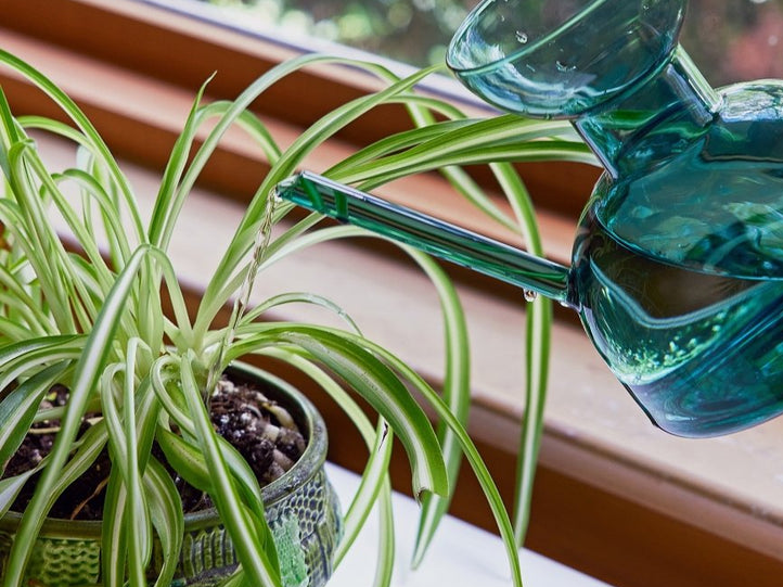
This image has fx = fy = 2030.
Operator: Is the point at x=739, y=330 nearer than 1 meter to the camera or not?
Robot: yes
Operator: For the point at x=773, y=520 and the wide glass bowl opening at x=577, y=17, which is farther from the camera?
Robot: the point at x=773, y=520
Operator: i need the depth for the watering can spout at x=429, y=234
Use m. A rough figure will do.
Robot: 0.68 meters
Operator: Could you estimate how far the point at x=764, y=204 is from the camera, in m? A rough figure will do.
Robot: 0.65 meters
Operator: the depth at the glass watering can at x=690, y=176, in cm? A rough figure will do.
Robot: 66 centimeters
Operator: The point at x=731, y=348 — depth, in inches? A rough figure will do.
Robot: 26 inches
